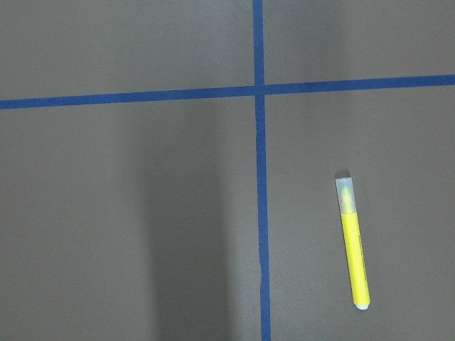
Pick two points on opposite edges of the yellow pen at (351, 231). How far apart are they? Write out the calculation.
Actual size ~ 13.4 cm
Opposite edges: (343, 177), (363, 309)
Size in the image = sqrt((363 - 343)**2 + (309 - 177)**2) = 134 px
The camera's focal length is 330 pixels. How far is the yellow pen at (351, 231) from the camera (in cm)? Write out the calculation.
Distance = focal length * actual size / size in the image = 330 * 13.4 / 134 = 33.0 cm
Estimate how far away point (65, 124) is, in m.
0.366
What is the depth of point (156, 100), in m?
0.354
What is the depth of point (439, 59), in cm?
32.1
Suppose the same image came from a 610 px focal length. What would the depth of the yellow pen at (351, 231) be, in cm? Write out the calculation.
Distance = focal length * actual size / size in the image = 610 * 13.4 / 134 = 61.0 cm
